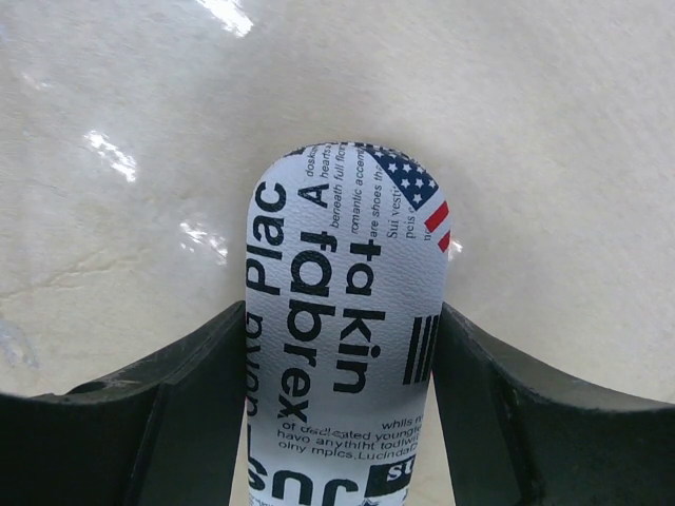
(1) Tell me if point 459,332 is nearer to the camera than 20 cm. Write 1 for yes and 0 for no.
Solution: 1
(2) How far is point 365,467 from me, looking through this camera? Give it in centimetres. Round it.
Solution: 14 cm
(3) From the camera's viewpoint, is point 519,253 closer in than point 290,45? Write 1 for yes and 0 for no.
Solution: 0
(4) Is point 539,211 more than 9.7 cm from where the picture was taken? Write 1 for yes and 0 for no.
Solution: 1
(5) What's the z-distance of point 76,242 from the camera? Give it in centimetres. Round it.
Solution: 15 cm
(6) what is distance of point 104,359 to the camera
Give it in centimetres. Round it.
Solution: 16 cm
